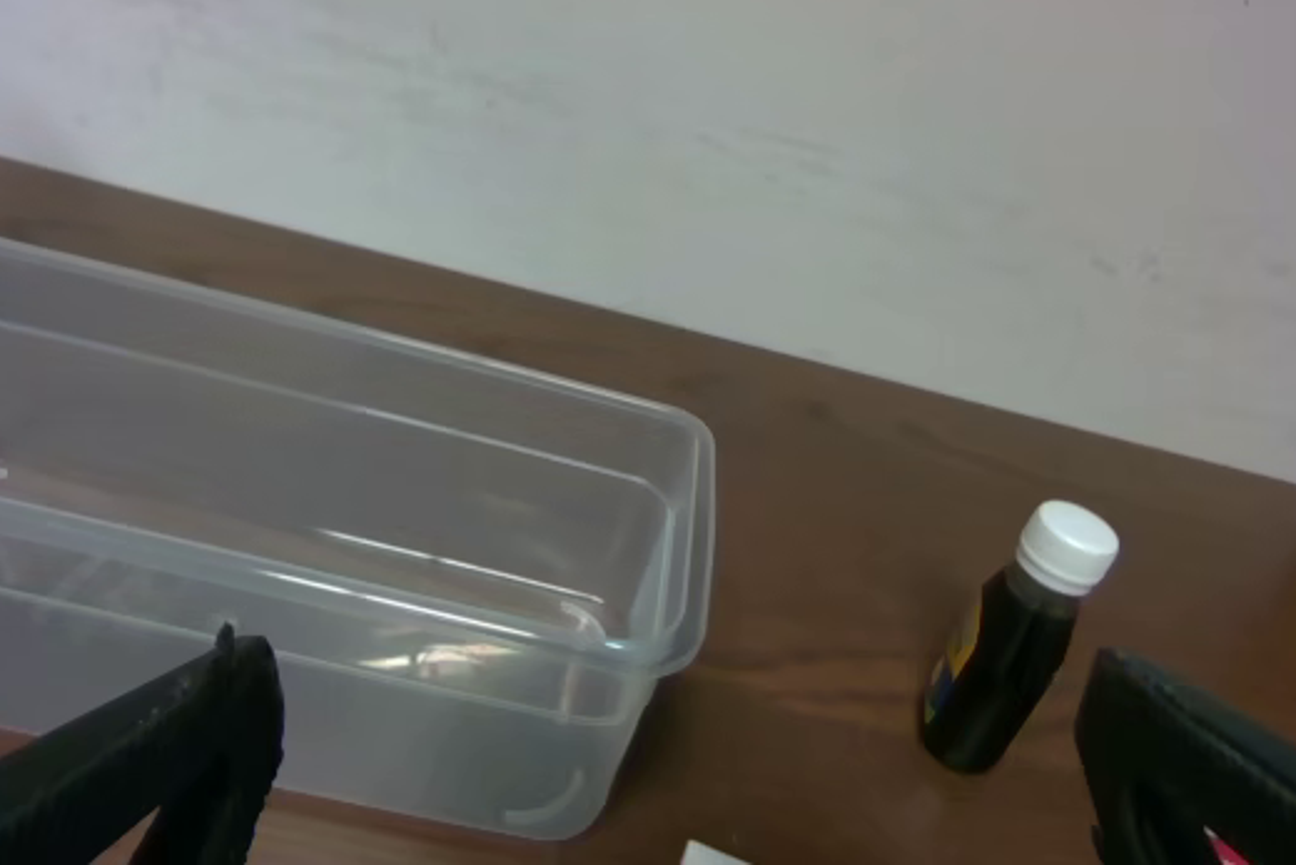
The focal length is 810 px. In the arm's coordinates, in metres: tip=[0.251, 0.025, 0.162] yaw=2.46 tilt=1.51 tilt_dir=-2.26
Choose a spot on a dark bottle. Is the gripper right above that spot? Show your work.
Dark bottle: at (1003, 654)
Going straight down, the gripper lands: below the picture
Offset right in the picture ≈ 0.142 m
Offset up in the picture ≈ 0.153 m
Picture right, in the arm's axes = (cos(yaw), sin(yaw)) = (cos(2.46), sin(2.46)) = (-0.777, 0.630)
Picture up, in the arm's axes = (-sin(yaw), cos(yaw)) = (-0.630, -0.777)
Move = offset right × picture right + offset up × picture up = 0.142 × (-0.777, 0.630) + 0.153 × (-0.630, -0.777) = (-0.207, -0.029) m
Goal = tip + move = (0.251, 0.025) + (-0.207, -0.029) = (0.044, -0.004) m
Distance to move = √((-0.207)² + (-0.029)²) = 0.209 m
Lined up (within 0.02 m)? 0.209 ≥ 0.02, so no
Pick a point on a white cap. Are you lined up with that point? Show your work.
White cap: at (1070, 539)
Going straight down, the gripper lands: below the picture
Offset right in the picture ≈ 0.150 m
Offset up in the picture ≈ 0.160 m
Picture right, in the arm's axes = (cos(yaw), sin(yaw)) = (cos(2.46), sin(2.46)) = (-0.777, 0.630)
Picture up, in the arm's axes = (-sin(yaw), cos(yaw)) = (-0.630, -0.777)
Move = offset right × picture right + offset up × picture up = 0.150 × (-0.777, 0.630) + 0.160 × (-0.630, -0.777) = (-0.217, -0.030) m
Goal = tip + move = (0.251, 0.025) + (-0.217, -0.030) = (0.034, -0.005) m
Distance to move = √((-0.217)² + (-0.030)²) = 0.219 m
Lined up (within 0.02 m)? 0.219 ≥ 0.02, so no
